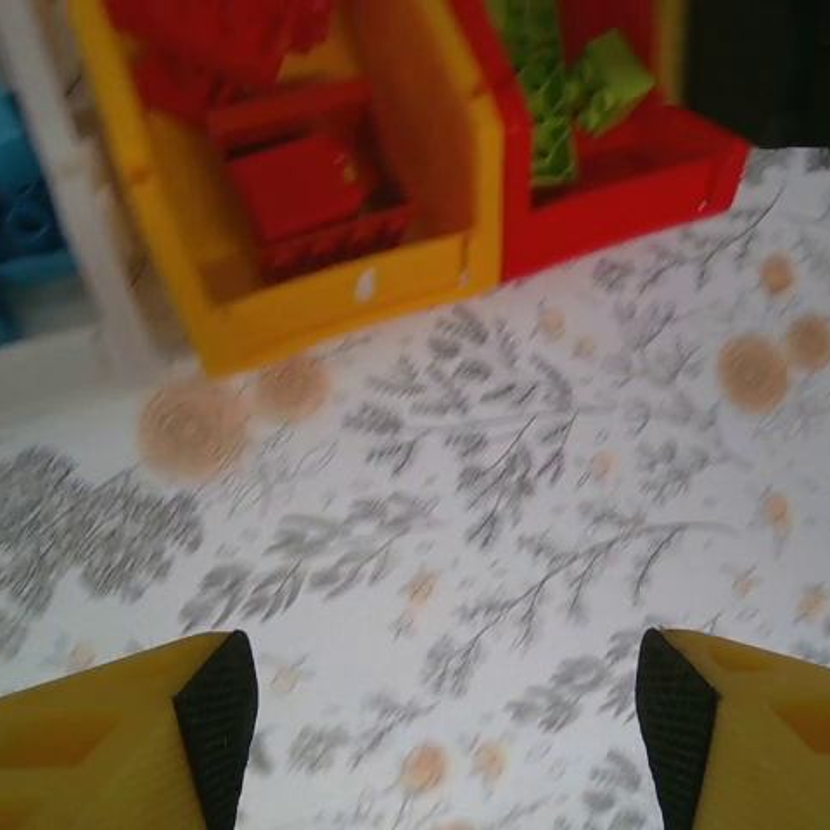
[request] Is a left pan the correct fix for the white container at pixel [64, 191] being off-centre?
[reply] yes
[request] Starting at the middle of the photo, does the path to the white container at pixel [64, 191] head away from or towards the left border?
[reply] towards
